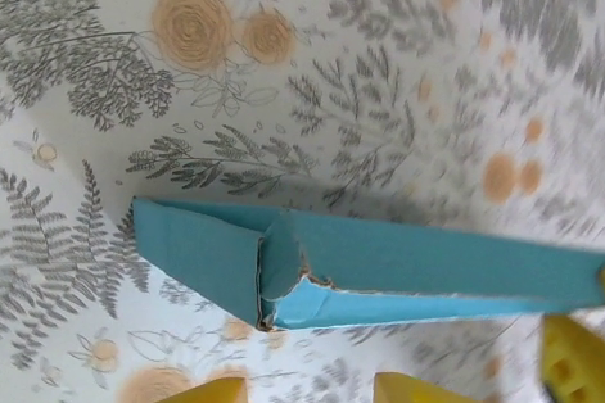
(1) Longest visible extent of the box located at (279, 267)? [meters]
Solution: 0.202 m.
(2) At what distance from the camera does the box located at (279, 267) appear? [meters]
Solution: 0.135 m.
